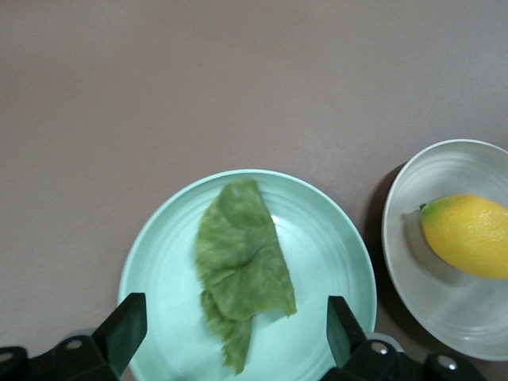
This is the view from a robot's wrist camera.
Q1. Viewing this image upside down (turned, not mirrored), which side of the lemon at (464, 225) is the wrinkly green lettuce at (240, 263) on, left or right?
A1. right

Q2. Suppose a light puff of air blows the lemon at (464, 225) slightly toward the camera's left. Do the lemon at (464, 225) and the wrinkly green lettuce at (240, 263) end up closer together or further apart?
A2. closer together

